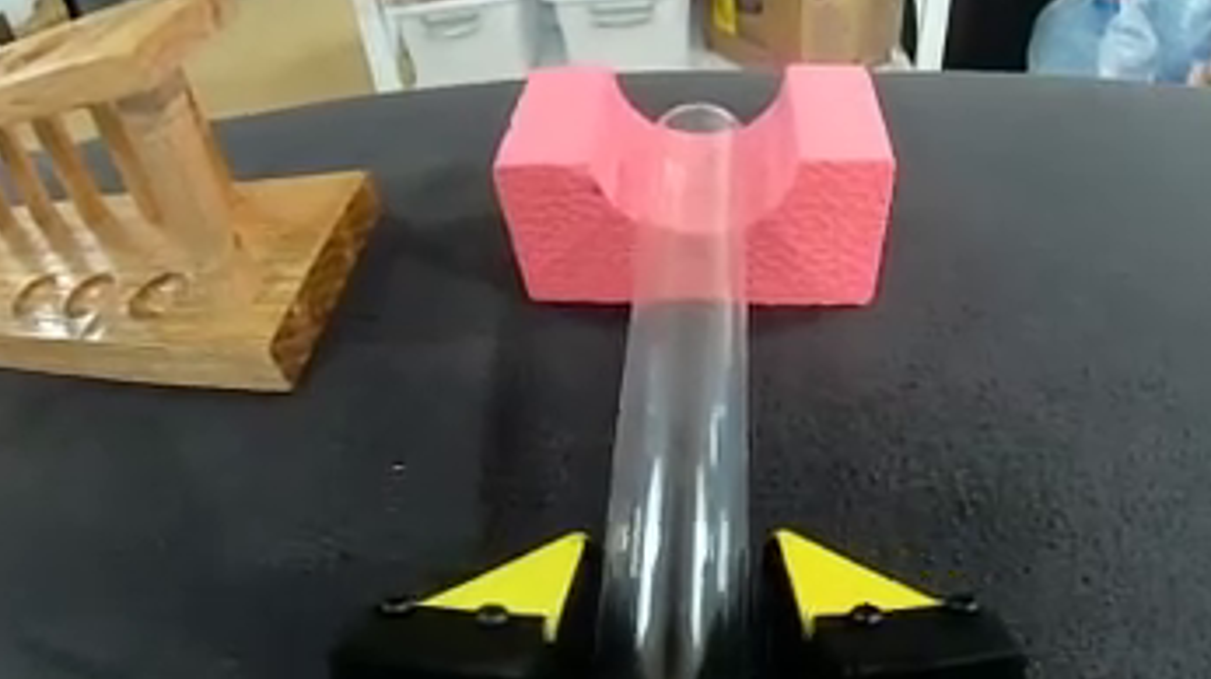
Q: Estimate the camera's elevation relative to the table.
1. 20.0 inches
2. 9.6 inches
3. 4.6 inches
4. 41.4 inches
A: 3
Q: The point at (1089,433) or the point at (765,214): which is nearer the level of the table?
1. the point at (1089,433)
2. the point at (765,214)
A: 1
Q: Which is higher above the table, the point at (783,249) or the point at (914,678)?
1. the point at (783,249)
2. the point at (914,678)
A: 2
